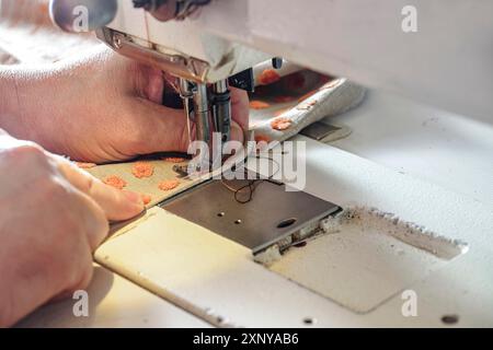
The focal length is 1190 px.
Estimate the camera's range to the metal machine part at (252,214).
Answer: 50.9 cm
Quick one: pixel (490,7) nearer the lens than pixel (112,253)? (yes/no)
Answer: Yes
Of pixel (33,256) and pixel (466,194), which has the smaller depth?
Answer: Pixel (33,256)
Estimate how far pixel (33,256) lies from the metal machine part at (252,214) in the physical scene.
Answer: 10.3 cm
